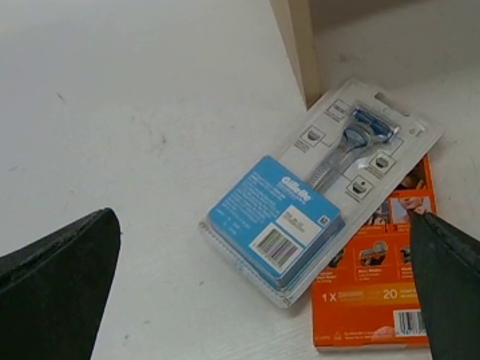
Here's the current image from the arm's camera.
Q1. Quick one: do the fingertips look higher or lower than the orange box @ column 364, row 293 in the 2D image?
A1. Higher

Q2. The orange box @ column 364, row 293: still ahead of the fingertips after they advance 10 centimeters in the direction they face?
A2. No

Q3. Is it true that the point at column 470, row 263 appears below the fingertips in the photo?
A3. Yes

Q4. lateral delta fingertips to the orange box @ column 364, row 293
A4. 6.2 centimeters right

